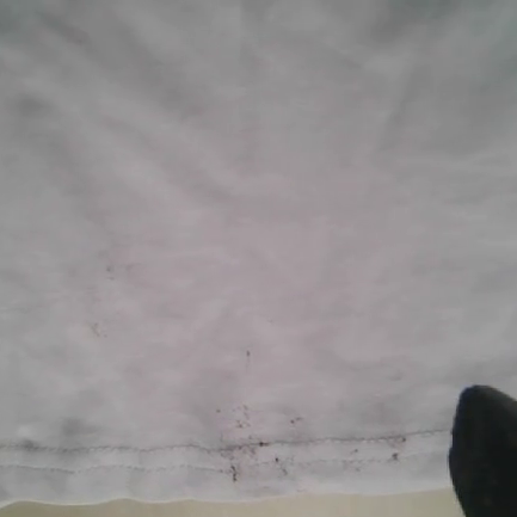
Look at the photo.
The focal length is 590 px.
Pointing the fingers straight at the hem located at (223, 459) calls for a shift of 2 millimetres right and 50 millimetres down.
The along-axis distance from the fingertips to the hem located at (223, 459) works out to 51 millimetres.
